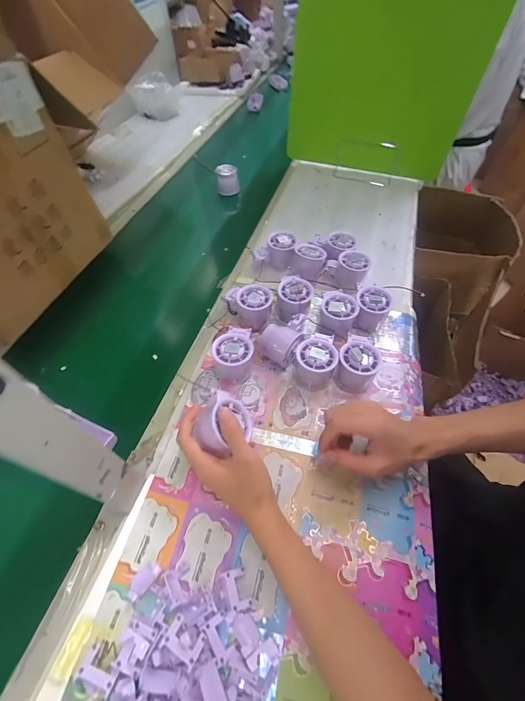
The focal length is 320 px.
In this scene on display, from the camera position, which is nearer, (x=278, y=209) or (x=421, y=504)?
(x=421, y=504)

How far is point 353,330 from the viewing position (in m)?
0.54

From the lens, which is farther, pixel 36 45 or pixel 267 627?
pixel 36 45

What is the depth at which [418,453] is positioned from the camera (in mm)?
362

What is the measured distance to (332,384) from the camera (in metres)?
0.48

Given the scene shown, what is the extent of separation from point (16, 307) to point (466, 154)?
130.4 cm

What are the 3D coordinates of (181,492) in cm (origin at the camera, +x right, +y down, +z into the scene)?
(-9.8, 17.3, 38.6)

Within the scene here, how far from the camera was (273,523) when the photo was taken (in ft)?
1.06

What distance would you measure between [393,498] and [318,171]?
795mm

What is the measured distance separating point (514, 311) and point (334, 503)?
104.8cm

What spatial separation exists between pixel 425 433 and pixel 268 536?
0.685 feet

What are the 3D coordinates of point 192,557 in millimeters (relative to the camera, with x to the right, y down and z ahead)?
(-78, 229, 350)

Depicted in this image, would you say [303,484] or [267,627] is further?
[303,484]

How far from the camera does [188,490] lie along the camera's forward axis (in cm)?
38.8

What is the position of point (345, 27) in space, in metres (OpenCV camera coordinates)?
(0.128, -0.500, 0.501)

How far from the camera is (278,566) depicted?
1.018 ft

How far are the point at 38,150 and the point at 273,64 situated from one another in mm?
1295

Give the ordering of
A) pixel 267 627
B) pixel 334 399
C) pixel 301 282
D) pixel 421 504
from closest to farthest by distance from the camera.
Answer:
pixel 267 627 → pixel 421 504 → pixel 334 399 → pixel 301 282

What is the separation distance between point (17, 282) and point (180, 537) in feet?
1.51

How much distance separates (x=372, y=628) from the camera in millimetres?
301

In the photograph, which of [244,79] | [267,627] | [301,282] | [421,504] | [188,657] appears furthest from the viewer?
[244,79]

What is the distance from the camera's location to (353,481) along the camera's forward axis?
40.0 cm

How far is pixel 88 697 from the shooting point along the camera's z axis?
0.921 feet
